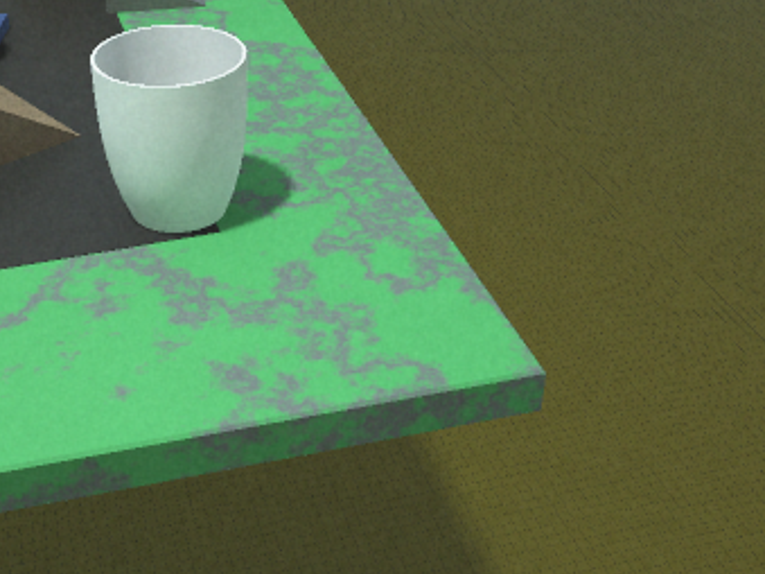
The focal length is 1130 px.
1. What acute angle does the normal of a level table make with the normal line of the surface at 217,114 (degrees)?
About 89 degrees
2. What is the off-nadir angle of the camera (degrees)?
About 55 degrees
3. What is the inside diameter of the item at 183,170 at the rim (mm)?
About 89 mm
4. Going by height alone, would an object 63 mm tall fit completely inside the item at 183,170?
Yes
